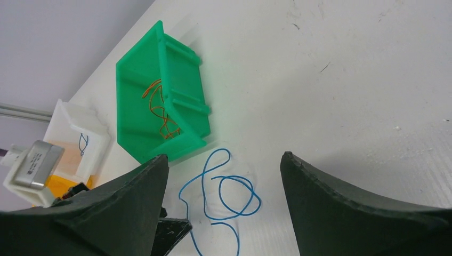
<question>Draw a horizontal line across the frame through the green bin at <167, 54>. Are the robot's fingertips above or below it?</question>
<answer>below</answer>
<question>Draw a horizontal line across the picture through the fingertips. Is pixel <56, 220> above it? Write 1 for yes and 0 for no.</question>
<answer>0</answer>
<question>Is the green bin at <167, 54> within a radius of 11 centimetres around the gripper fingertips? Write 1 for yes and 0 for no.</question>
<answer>0</answer>
